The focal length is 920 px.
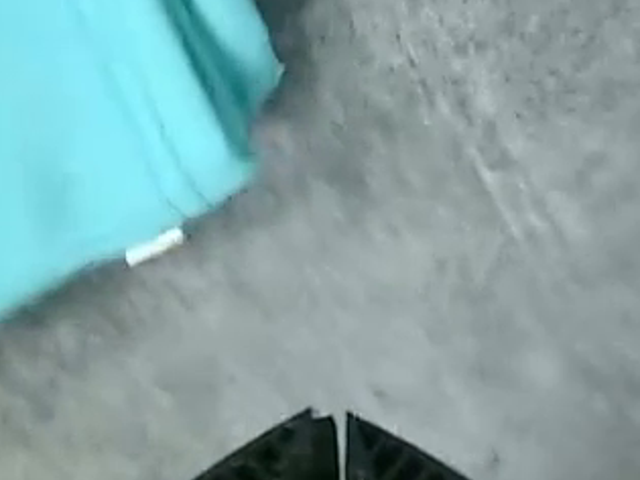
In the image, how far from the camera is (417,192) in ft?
0.68

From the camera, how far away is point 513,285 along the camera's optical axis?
209mm

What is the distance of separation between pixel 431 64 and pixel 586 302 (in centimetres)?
6.4

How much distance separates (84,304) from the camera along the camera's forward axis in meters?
0.23

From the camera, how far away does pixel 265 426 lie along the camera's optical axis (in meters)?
0.23

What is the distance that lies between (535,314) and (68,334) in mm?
114

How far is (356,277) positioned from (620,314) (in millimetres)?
62

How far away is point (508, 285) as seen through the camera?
0.686 ft

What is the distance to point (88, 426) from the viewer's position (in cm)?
24.0

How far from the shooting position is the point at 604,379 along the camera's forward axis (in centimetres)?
21.1

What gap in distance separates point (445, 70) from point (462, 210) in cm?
3.1

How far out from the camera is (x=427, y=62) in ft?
0.65

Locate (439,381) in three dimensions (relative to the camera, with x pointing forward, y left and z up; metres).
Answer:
(0.219, -0.029, -0.034)

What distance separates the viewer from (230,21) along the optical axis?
0.20 meters

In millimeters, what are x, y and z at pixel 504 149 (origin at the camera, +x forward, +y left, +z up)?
(201, -40, 20)

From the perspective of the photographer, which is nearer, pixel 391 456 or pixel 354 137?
pixel 391 456

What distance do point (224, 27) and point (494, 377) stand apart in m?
0.10

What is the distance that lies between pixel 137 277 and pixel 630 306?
0.12m

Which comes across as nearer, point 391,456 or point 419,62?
point 391,456

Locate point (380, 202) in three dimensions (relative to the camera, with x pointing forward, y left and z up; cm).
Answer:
(20.9, -1.4, 0.9)
